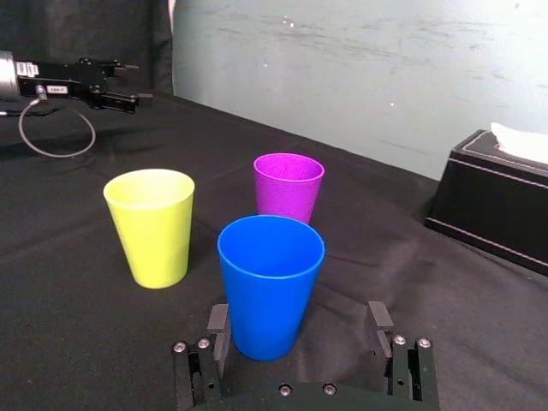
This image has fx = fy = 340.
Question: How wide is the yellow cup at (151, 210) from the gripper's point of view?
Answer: 5.3 centimeters

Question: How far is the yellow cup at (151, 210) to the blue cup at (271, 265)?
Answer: 9.0 centimeters

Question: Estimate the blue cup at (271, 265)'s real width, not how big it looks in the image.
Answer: 5.3 centimeters

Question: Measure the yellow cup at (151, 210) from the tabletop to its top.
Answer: 8.2 centimeters

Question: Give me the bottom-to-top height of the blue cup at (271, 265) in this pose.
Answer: 8.4 centimeters

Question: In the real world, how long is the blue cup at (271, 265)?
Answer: 9.3 centimeters

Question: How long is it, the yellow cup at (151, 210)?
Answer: 9.3 centimeters

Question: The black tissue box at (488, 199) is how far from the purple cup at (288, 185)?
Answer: 21.2 centimeters

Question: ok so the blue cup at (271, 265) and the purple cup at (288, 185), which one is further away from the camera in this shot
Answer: the purple cup

